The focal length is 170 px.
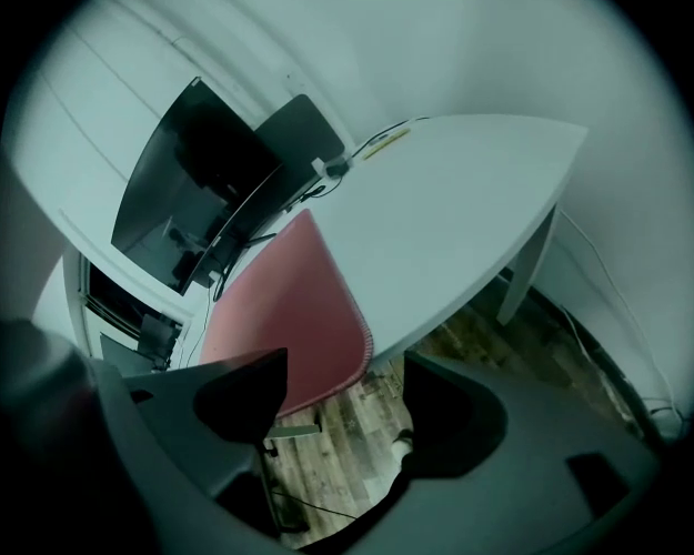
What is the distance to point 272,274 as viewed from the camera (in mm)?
292

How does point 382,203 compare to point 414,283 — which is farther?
point 382,203

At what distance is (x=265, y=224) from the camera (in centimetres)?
56.0

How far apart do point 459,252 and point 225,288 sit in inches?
24.23

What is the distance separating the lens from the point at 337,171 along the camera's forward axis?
370 mm

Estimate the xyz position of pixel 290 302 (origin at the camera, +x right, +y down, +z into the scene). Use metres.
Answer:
(-0.073, 0.032, 0.209)

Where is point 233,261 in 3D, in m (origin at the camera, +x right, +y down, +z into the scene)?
(-0.412, -0.056, 0.544)

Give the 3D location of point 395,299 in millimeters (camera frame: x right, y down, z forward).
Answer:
(39, 18, 132)

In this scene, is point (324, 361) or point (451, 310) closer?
point (451, 310)

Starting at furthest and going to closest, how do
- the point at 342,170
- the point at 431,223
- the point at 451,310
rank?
the point at 342,170 > the point at 431,223 > the point at 451,310

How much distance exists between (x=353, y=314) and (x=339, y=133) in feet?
2.02

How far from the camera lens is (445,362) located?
0.06m

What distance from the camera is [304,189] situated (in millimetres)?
530

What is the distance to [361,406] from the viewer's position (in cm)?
77.0

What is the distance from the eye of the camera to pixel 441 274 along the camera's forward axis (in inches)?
4.71

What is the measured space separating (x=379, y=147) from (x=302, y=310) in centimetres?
42.6

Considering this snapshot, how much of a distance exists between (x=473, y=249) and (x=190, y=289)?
1073mm

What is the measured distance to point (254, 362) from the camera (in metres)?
0.06

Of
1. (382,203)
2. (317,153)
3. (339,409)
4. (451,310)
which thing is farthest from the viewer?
(339,409)

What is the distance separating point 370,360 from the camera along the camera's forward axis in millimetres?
115

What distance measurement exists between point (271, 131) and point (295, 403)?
644mm

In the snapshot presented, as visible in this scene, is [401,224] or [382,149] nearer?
[401,224]

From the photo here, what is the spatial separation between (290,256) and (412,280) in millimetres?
221
